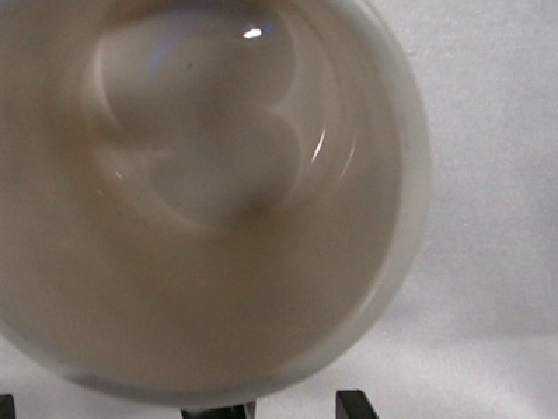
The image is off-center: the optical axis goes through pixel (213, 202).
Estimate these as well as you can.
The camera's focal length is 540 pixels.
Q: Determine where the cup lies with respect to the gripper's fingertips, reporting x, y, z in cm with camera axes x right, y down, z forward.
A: [-0.3, -7.8, 1.5]
